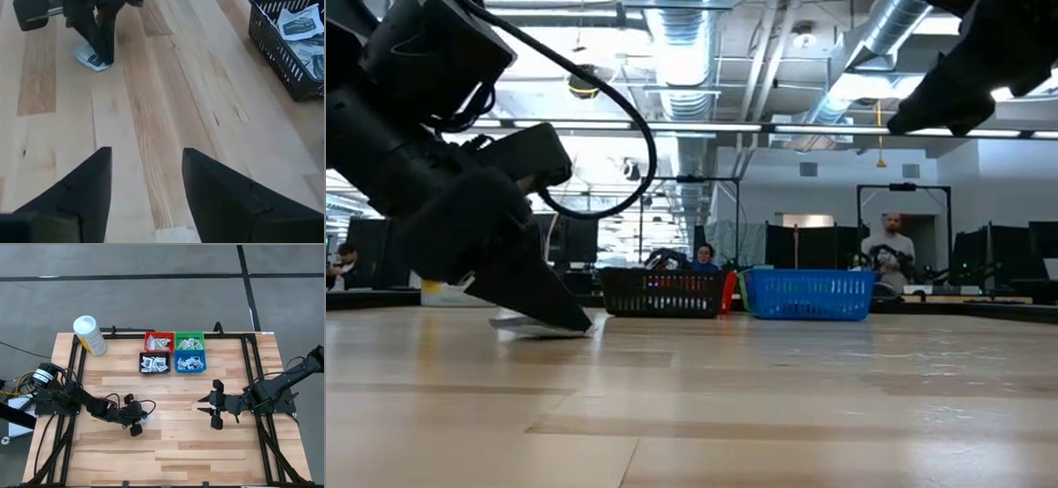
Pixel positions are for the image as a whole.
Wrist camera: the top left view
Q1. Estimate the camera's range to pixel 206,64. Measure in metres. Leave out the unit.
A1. 0.368

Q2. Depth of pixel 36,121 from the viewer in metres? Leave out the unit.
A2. 0.290

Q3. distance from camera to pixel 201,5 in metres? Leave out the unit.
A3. 0.448

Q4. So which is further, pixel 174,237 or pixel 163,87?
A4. pixel 163,87

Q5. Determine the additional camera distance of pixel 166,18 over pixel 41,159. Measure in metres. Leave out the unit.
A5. 0.155

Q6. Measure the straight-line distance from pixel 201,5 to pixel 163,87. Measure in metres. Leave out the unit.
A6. 0.194

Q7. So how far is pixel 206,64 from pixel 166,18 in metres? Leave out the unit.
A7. 0.112

